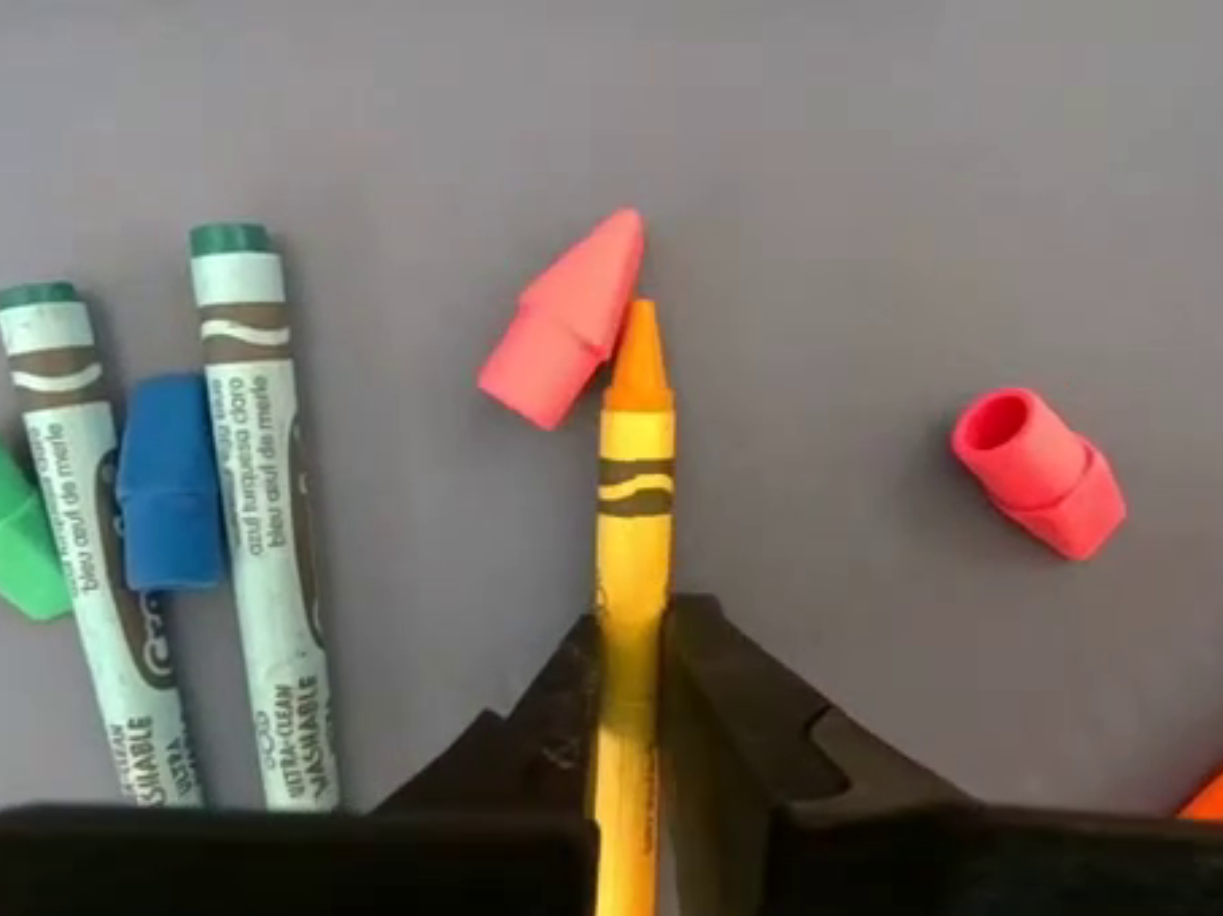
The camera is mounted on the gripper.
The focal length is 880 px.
Operator: Suppose a robot drags the blue cap @ (171, 502) a little to the right. Relative to the image, is that away from the centre or toward the centre?
Robot: toward the centre
Operator: A hand sweeping in sideways from the left side of the frame would come level with which one first, the teal crayon @ (238, 265) or the yellow crayon @ (639, 418)?
Robot: the teal crayon
Operator: For the blue cap @ (171, 502) to have a larger x coordinate than the yellow crayon @ (639, 418), which way must the x-axis increase across the image: right or left?
Robot: left
